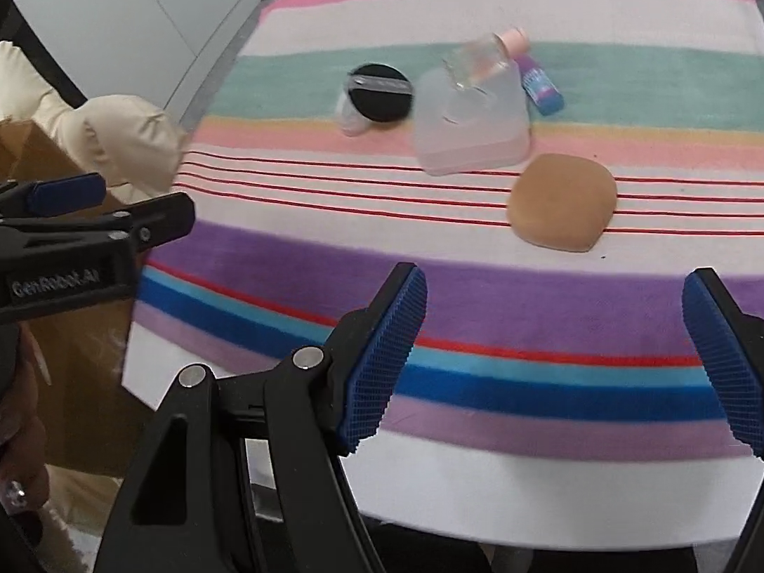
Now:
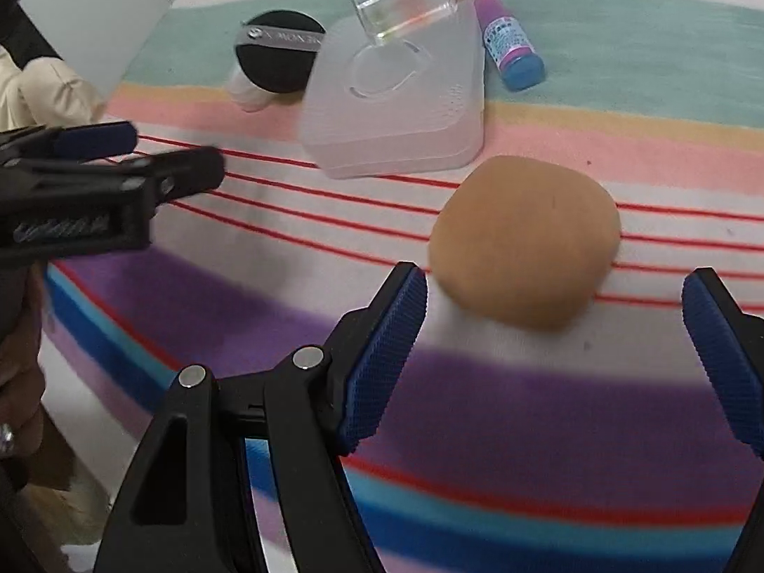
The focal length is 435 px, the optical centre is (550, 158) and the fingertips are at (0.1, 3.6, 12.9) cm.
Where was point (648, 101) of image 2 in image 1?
[631, 117]
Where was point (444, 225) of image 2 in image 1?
[514, 198]
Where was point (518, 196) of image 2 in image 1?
[558, 177]
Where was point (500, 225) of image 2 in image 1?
[549, 194]
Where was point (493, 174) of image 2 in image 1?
[541, 165]
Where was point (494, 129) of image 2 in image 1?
[535, 139]
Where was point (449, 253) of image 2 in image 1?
[519, 214]
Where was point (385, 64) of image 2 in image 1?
[465, 102]
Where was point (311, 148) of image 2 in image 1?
[421, 157]
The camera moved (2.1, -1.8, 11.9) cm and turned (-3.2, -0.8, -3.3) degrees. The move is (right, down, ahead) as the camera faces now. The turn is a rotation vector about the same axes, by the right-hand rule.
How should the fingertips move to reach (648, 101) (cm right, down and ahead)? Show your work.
In image 1: (631, 117)
Lens distortion: small
With the camera's turn undone = (631, 117) rotated by (3.2, 0.8, 3.3) degrees = (641, 97)
Parallax in x = 641 - 648 = -7 px, too small to triangulate
Depth ~ 19.2 cm
Right of the camera = (x - centre x) * depth / focal length = (648 - 550) * 19.2 / 435 = 4.3 cm
Down from the camera = (y - centre y) * depth / focal length = (101 - 158) * 19.2 / 435 = -2.5 cm
From the fingertips = (right, down, depth) - fingertips = (4.3, -2.5, 19.2) - (0.1, 3.6, 12.9) = (4.2, -6.1, 6.3) cm
Between the fingers? no
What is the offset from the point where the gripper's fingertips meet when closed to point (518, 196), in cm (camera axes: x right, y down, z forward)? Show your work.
In image 1: (558, 177)
Lens distortion: small
With the camera's turn undone = (558, 177) rotated by (3.2, 0.8, 3.3) degrees = (564, 153)
Parallax in x = 564 - 518 = 46 px
Pixels from centre = 564 - 550 = 14 px
Depth = (focal length * move right - pixels from centre * move ahead) / parallax = (435 * 2.1 - 14 * 11.9) / 46 = (913.5 - 166.6) / 46 = 746.9 / 46 = 16.2 cm
Right of the camera = (x - centre x) * depth / focal length = (518 - 550) * 16.2 / 435 = -1.2 cm
Down from the camera = (y - centre y) * depth / focal length = (196 - 158) * 16.2 / 435 = 1.4 cm
From the fingertips = (right, down, depth) - fingertips = (-1.2, 1.4, 16.2) - (0.1, 3.6, 12.9) = (-1.3, -2.2, 3.3) cm
Between the fingers? no
